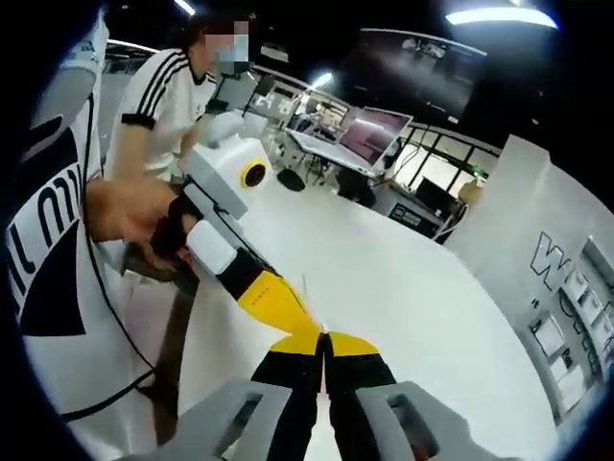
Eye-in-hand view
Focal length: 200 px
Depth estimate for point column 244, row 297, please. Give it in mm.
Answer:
114 mm
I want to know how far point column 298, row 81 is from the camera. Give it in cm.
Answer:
425.5 cm
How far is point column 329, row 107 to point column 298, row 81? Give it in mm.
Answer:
1174 mm
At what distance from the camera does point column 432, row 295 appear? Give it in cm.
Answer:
43.2 cm
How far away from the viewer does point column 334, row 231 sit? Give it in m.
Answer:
0.454 m
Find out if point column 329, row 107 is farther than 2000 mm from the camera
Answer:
yes
